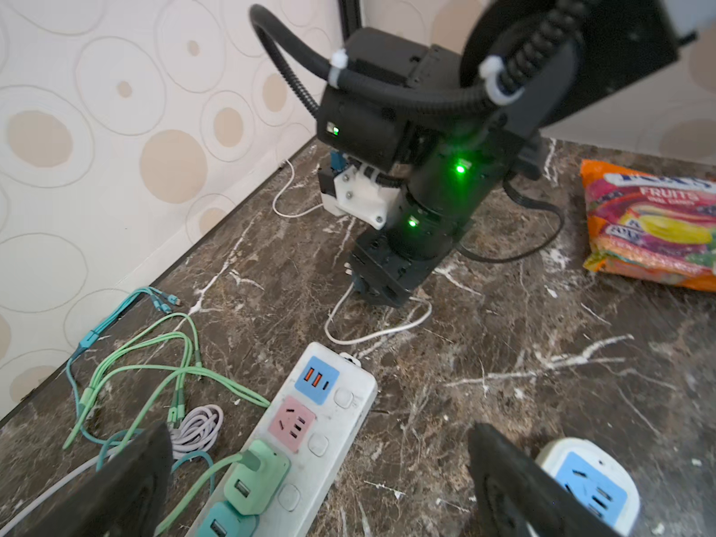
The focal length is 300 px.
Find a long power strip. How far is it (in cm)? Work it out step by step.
Location: (311, 422)
Opposite edges: (257, 424), (339, 466)
Size in the image = sqrt((339 - 257)**2 + (466 - 424)**2) = 92 px
Physical size ~ 8.1 cm
Depth = focal length * physical size / size in the image = 300 * 8.1 / 92 = 26.4 cm
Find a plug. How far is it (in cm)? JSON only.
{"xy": [251, 485], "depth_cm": 21.1}
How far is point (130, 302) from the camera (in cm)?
47.8
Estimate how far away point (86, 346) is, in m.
0.43
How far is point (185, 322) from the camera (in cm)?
40.8
